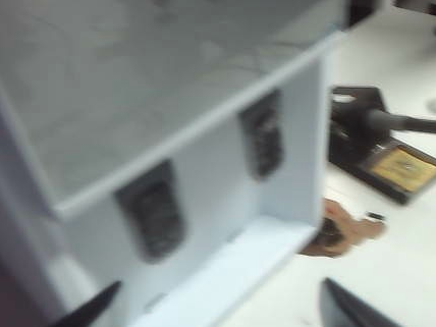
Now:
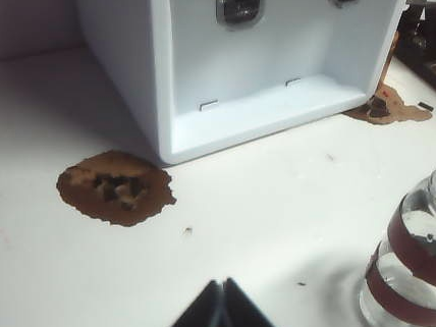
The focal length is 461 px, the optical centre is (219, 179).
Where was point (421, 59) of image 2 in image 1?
[351, 158]
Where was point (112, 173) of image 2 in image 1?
out of view
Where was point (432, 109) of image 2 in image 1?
[383, 217]
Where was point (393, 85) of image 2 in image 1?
[334, 196]
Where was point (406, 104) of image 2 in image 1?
[356, 218]
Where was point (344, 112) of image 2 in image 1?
[299, 252]
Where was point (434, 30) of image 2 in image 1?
[354, 127]
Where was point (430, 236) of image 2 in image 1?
out of view
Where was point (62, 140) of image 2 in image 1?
out of view
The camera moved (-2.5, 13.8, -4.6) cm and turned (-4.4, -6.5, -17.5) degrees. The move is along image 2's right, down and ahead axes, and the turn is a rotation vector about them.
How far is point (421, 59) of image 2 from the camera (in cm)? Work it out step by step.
Same point in image 1: (351, 158)
Lens distortion: small
With the camera's turn undone = (351, 158) rotated by (4.4, 6.5, 17.5) degrees = (415, 172)
Shift in y = 172 - 59 = 113 px
Pixels from centre = 172 - 179 = -7 px
Depth = (focal length × move down - pixels from centre × move ahead) / shift = (461 × 13.8 - (-7) × (-4.6)) / 113 = (6361.8 - 32.2) / 113 = 6329.6 / 113 = 56.0 cm
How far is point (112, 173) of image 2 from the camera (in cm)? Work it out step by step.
Same point in image 1: out of view, so can't triangulate
Estimated depth ≈ 42.8 cm
